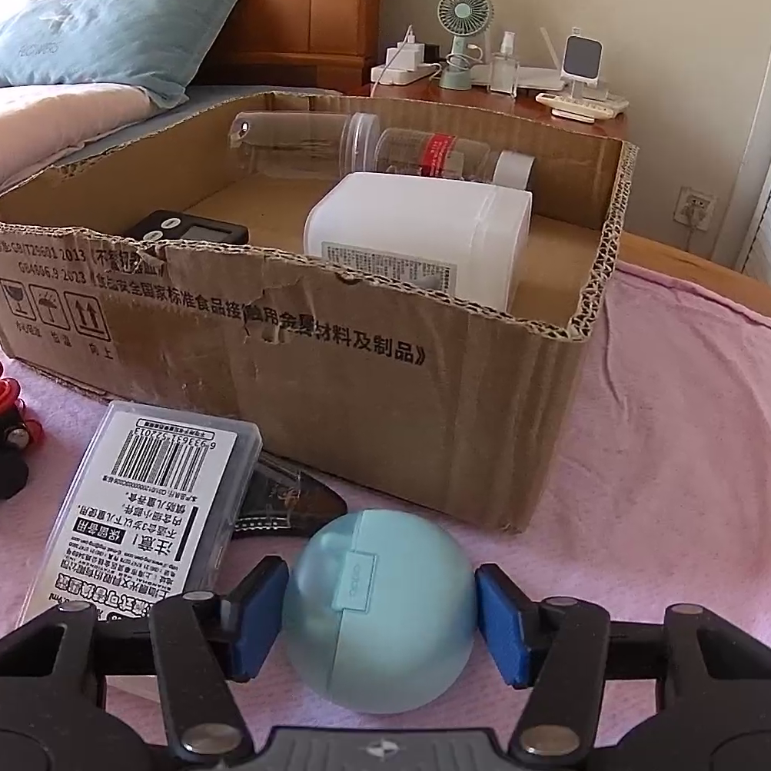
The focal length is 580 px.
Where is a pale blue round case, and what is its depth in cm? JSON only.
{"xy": [382, 598], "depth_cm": 12.1}
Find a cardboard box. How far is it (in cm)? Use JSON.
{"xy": [433, 400], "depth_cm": 14.6}
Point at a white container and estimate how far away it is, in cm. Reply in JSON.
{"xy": [454, 237], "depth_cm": 20.0}
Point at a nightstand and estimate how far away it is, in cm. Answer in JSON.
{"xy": [429, 88], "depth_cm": 90.5}
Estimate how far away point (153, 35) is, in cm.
78.9
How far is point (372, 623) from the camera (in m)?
0.118
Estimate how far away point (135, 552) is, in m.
0.149
